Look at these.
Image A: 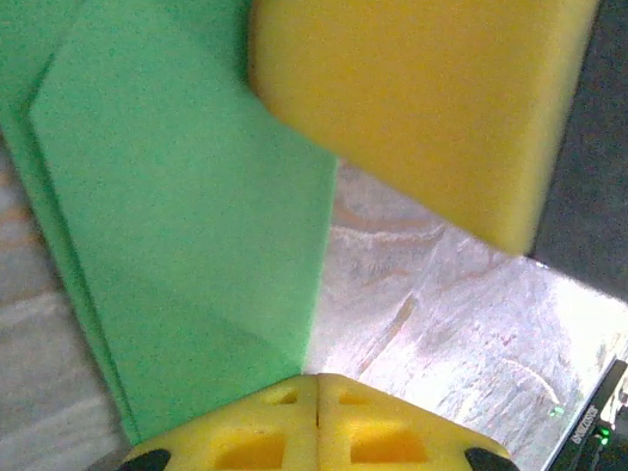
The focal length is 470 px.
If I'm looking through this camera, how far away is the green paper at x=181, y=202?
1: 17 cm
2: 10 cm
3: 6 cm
3

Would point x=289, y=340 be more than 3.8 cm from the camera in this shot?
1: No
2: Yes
2

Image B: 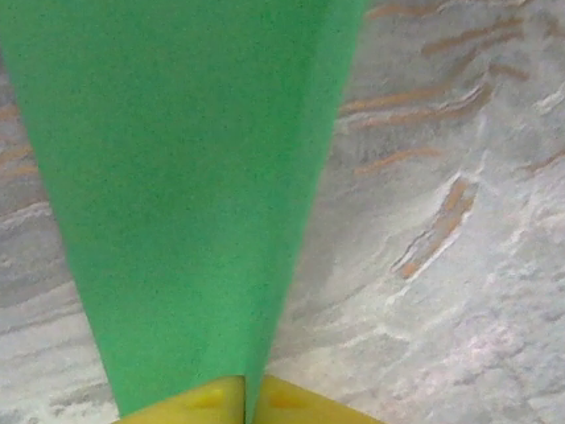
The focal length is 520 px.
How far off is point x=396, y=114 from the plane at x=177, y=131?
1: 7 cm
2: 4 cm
2

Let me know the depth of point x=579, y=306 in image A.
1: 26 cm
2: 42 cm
1

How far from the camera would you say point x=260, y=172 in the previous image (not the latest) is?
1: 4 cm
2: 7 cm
2

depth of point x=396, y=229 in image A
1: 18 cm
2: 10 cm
2

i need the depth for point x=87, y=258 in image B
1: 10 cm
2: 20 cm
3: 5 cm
1

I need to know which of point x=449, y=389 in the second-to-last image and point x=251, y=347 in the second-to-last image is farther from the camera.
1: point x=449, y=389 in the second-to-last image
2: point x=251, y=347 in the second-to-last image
1

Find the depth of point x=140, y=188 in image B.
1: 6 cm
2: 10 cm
2

